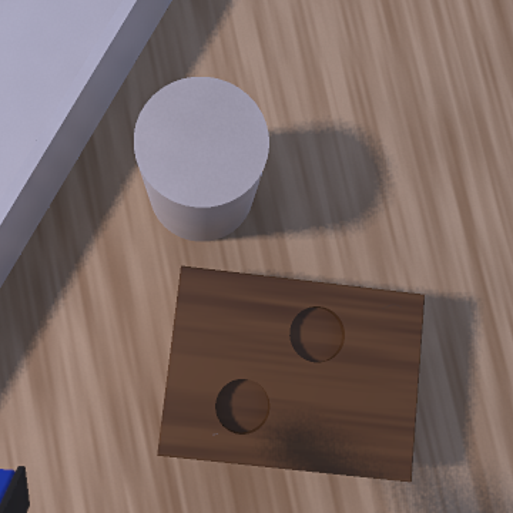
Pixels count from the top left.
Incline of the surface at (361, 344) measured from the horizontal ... 0 degrees
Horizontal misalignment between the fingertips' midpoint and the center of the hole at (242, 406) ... 1.1 centimetres
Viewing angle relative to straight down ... 9 degrees
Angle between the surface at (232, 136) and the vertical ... 90 degrees
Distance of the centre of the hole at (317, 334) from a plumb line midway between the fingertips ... 3.6 centimetres
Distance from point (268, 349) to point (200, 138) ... 6.6 centimetres
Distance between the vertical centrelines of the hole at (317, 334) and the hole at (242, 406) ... 3.1 centimetres
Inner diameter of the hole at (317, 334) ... 1.7 centimetres
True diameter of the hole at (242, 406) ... 1.6 centimetres
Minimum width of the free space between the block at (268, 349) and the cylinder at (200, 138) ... 1.4 centimetres
